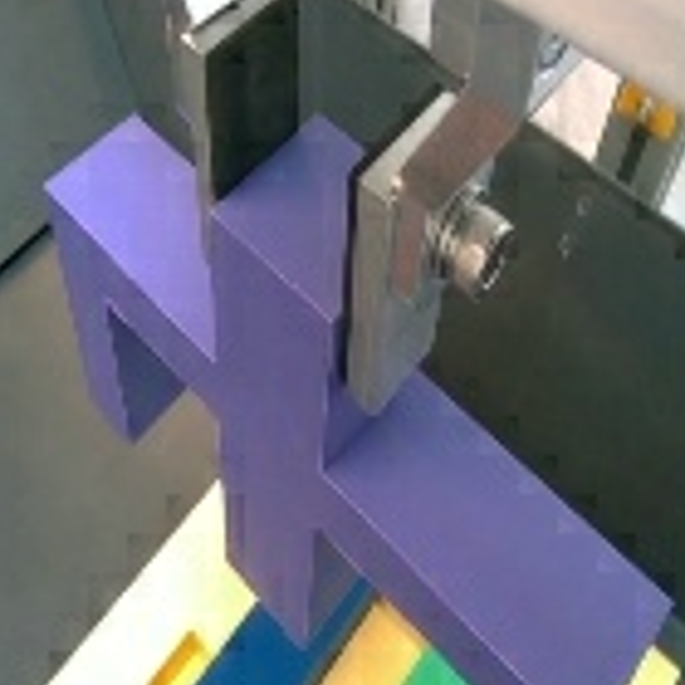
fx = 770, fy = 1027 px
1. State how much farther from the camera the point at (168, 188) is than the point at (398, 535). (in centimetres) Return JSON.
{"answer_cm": 4.4}
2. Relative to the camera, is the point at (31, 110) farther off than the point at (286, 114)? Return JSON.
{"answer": true}
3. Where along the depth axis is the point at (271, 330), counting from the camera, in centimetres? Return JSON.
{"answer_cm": 15.0}
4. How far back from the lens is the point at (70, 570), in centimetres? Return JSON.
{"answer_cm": 43.4}
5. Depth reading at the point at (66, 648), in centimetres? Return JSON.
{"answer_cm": 41.0}
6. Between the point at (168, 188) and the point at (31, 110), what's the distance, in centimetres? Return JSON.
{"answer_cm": 41.6}
